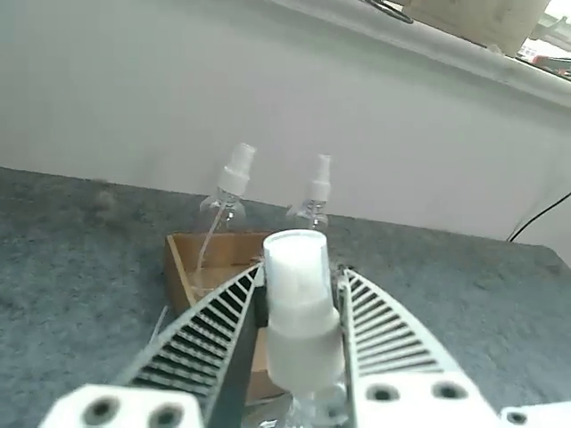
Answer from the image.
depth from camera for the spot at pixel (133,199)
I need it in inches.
17.4
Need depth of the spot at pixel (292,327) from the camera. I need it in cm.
11.9
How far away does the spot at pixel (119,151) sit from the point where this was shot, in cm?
46.0
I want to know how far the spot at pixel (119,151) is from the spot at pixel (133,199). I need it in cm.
6.3
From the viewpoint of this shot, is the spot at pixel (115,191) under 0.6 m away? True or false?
true
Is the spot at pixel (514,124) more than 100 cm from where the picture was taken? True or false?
false
